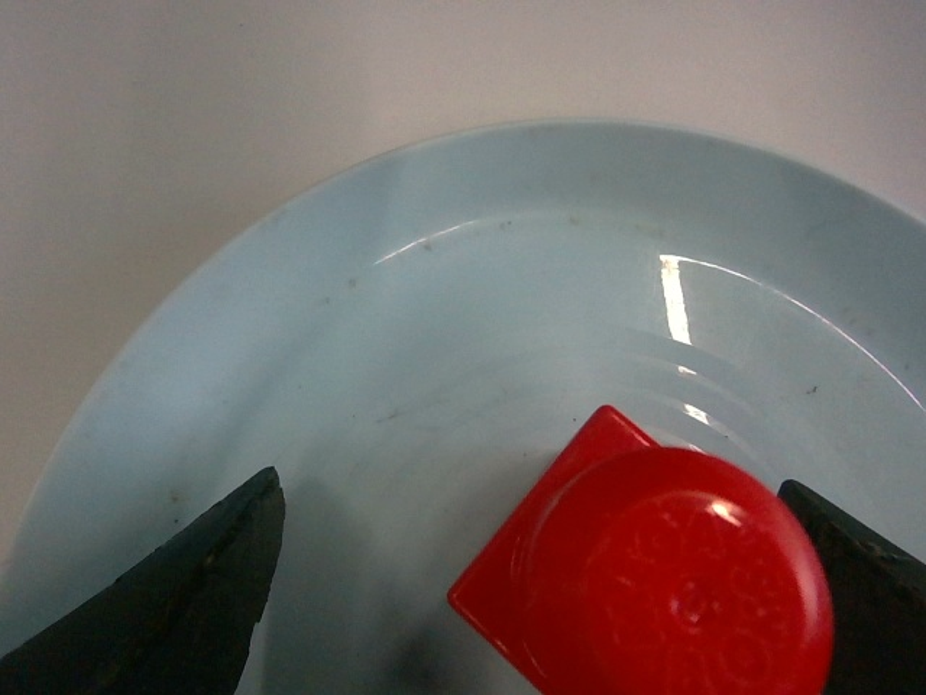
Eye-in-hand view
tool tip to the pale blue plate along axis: 3 centimetres
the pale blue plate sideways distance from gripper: 2 centimetres to the left
